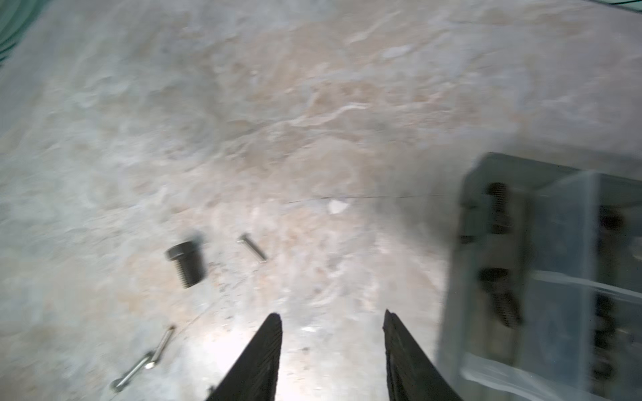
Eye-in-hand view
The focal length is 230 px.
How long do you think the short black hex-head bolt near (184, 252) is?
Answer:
4.2 cm.
